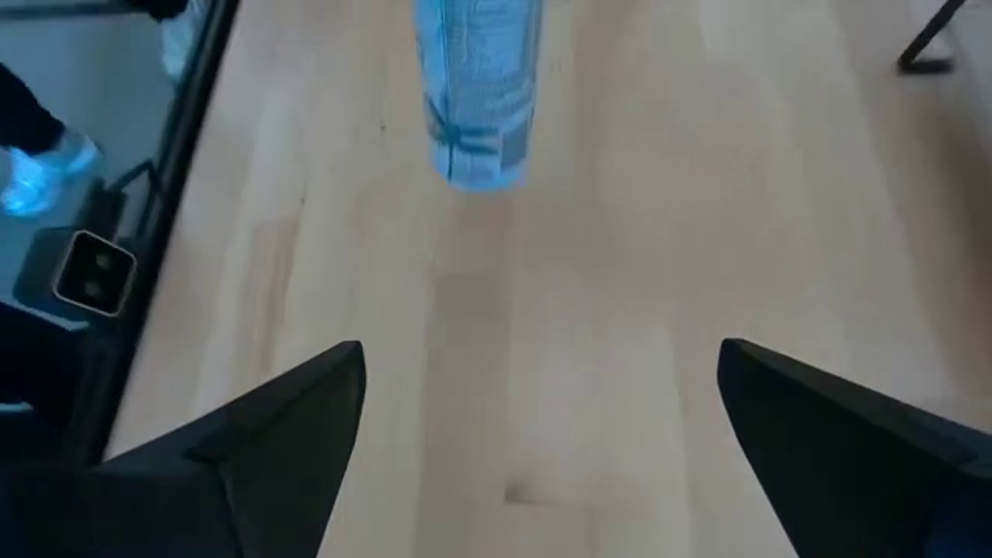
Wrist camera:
Is the fingertip distance to the silver-and-blue canned beverage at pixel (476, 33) shorter than 24cm?
yep
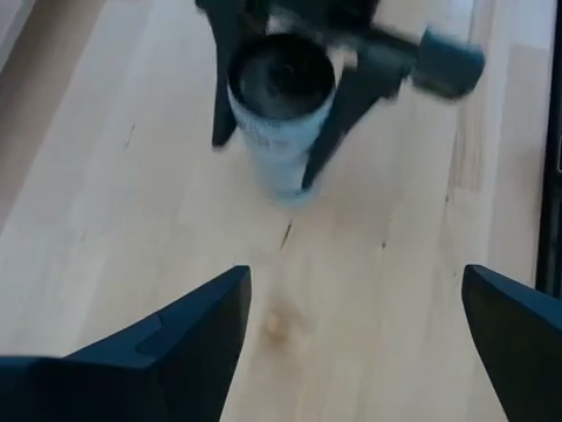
Is the fingertip distance to the can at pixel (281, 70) shorter than 7cm?
nope
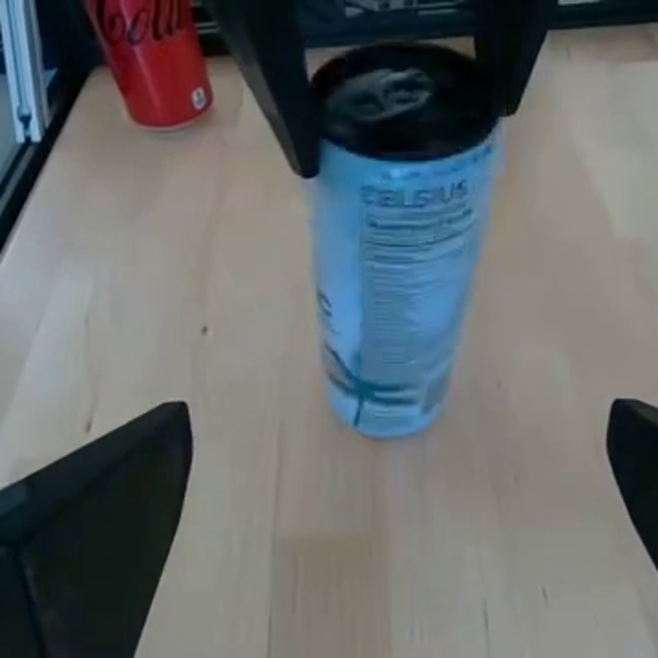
Is the fingertip distance to the silver-and-blue canned beverage at pixel (412, 134) shorter than 10cm?
yep
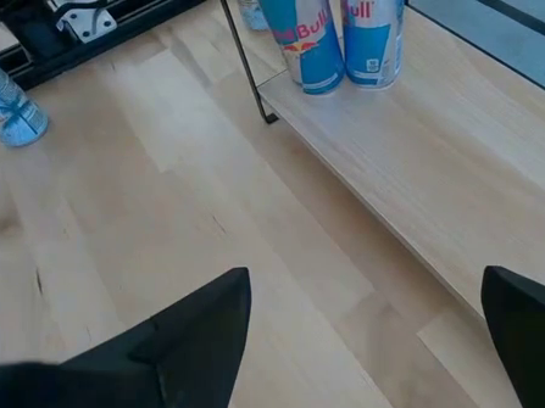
Is the fingertip distance to the silver-and-blue canned beverage at pixel (381, 38) shorter than 70cm?
yep
